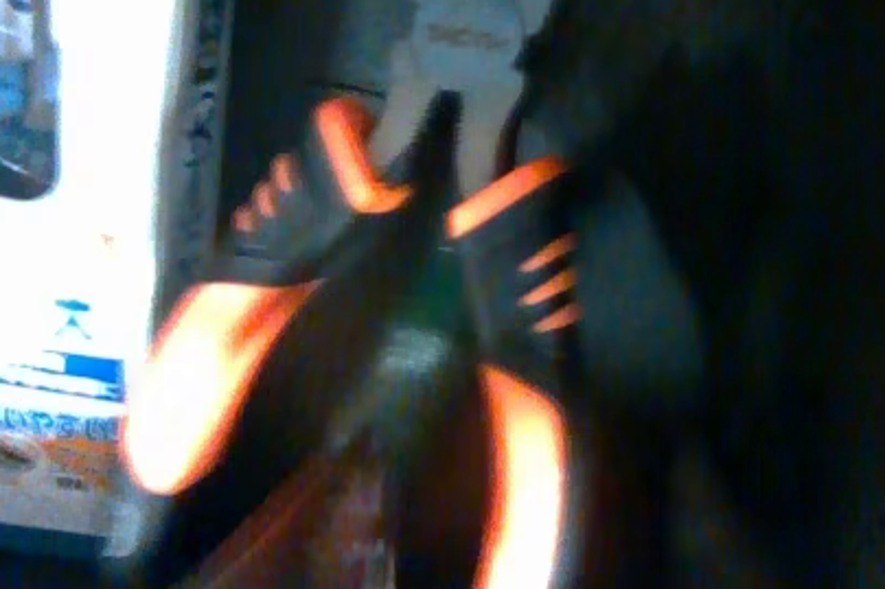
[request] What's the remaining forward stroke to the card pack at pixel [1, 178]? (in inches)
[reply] approx. 1.0 in
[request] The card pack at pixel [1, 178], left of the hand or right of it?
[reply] left
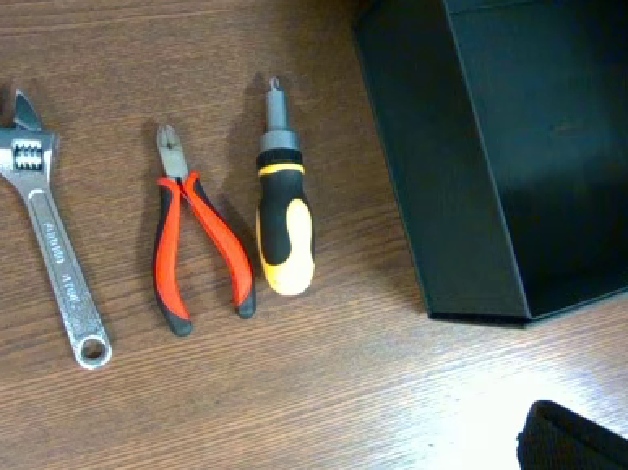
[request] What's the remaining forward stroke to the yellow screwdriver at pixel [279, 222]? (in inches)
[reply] approx. 6.9 in
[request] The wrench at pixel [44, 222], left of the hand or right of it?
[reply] left
